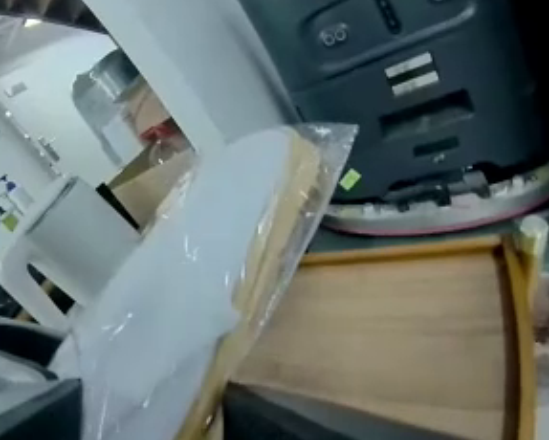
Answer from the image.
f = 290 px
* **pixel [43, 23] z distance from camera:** 98 inches
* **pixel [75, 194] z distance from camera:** 12 inches
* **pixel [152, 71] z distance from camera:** 24 inches
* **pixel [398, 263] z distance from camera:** 12 inches
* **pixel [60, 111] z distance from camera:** 105 inches
